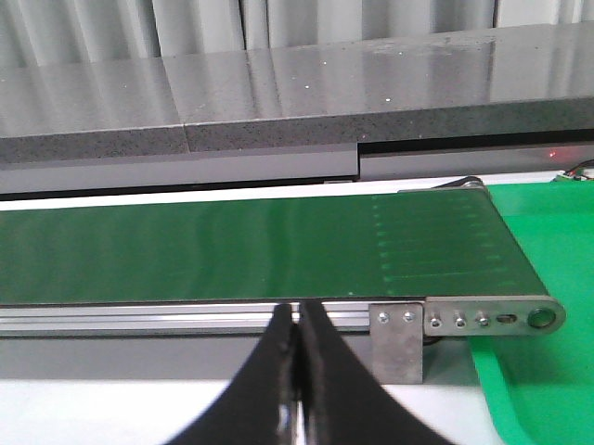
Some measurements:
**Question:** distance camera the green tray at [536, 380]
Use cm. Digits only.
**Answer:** 30

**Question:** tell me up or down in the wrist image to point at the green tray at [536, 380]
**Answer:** down

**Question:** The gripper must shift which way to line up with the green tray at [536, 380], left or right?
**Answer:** right

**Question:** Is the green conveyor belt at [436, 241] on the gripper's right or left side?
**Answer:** right

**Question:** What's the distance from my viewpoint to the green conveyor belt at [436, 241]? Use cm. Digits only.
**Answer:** 34

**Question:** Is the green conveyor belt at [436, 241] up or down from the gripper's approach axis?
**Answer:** down

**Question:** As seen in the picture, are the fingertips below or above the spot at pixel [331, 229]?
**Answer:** below

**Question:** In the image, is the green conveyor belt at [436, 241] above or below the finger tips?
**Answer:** above

